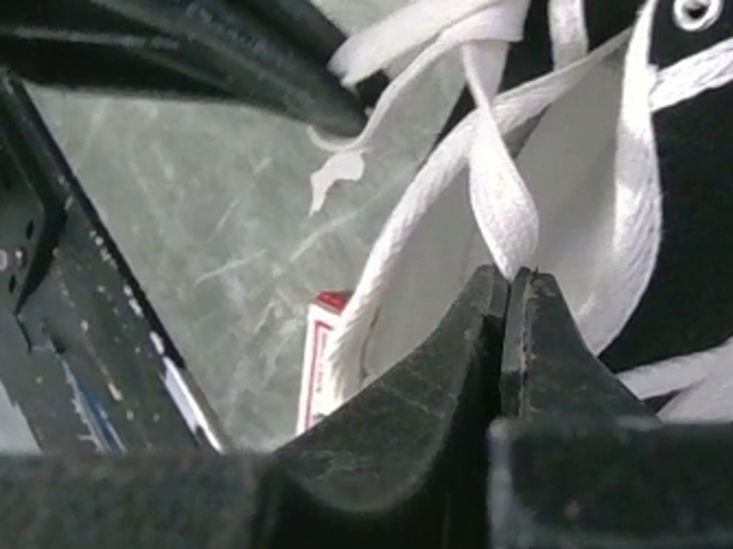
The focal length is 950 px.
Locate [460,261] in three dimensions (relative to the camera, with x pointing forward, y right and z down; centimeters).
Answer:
(18.8, 1.9, -0.3)

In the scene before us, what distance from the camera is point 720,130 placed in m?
0.142

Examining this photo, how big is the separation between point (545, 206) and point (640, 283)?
0.068 ft

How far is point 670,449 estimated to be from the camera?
3.3 cm

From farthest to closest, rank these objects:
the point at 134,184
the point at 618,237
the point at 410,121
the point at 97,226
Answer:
1. the point at 97,226
2. the point at 134,184
3. the point at 410,121
4. the point at 618,237

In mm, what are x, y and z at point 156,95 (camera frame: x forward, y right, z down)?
(210, -43, -38)

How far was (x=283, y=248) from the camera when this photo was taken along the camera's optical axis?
349 mm

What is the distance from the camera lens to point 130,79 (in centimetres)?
20.9

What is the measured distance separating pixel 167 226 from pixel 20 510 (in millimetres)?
380

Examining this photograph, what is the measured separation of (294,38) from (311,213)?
0.154 metres

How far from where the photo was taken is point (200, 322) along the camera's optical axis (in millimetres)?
396

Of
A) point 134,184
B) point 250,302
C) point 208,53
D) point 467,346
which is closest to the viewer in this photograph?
point 467,346

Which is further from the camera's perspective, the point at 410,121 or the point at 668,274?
the point at 410,121

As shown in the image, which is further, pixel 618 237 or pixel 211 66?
pixel 211 66

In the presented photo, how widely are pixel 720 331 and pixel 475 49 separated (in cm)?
6.7

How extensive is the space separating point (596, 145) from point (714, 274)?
30 millimetres

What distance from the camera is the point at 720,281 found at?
6.17 inches

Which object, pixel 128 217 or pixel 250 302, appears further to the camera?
pixel 128 217

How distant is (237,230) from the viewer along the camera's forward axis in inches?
14.58

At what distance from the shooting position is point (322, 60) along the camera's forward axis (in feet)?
0.610

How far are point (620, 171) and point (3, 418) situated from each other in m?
0.459

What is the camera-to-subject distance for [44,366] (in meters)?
0.496

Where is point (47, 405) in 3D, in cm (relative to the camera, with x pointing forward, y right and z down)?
(50.0, -14.8, 6.1)
